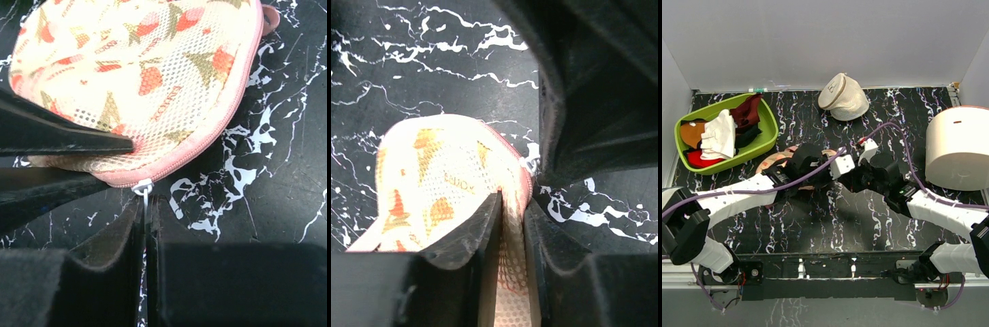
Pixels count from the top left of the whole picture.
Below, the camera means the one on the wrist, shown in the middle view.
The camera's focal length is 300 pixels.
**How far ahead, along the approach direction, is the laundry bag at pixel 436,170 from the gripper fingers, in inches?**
In the pointing direction, the distance still to close between the jaws and the laundry bag at pixel 436,170 is 1.1 inches.

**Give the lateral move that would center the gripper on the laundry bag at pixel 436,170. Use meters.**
The side offset from the fingertips to the laundry bag at pixel 436,170 works out to 0.045 meters to the left.

